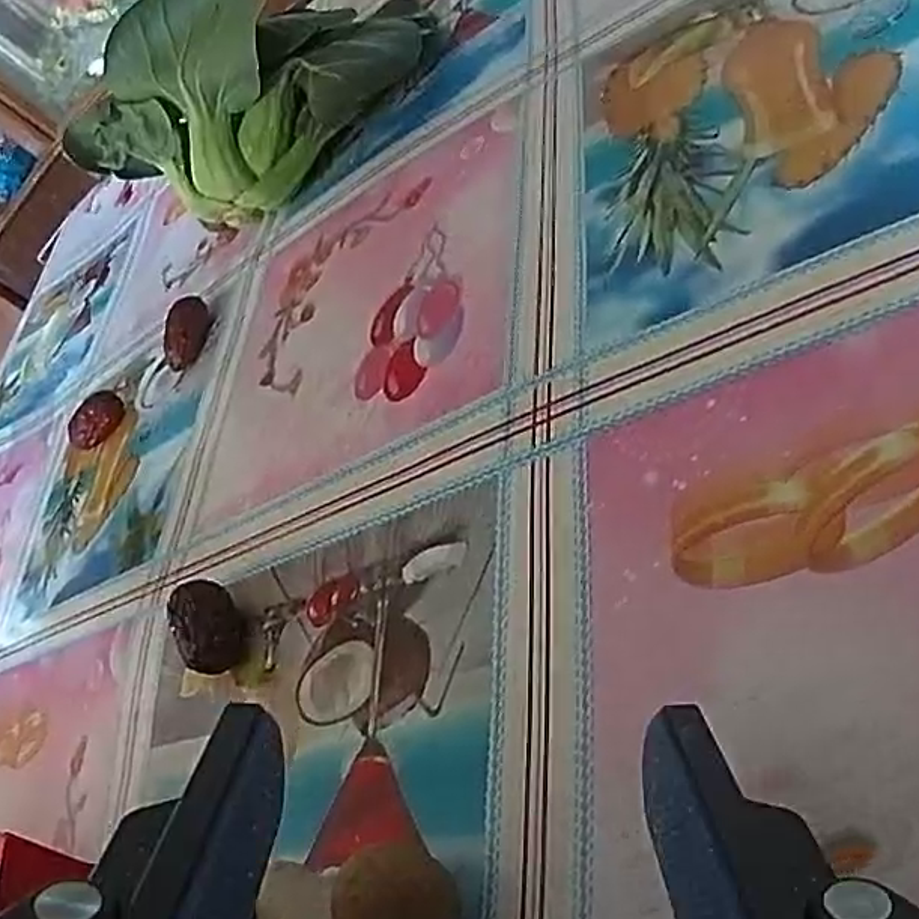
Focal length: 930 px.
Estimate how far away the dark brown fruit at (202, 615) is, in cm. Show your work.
Physical span ≈ 2.5 cm
Endpoints: (186, 582), (229, 670)
Span in pixels = sqrt((229 - 186)^2 + (670 - 582)^2) = 98 px
Distance = focal length * physical span / span in pixels = 930 * 2.5 / 98 = 23.7 cm
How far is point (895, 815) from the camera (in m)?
0.112
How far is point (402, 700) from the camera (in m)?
0.186
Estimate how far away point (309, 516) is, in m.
0.240
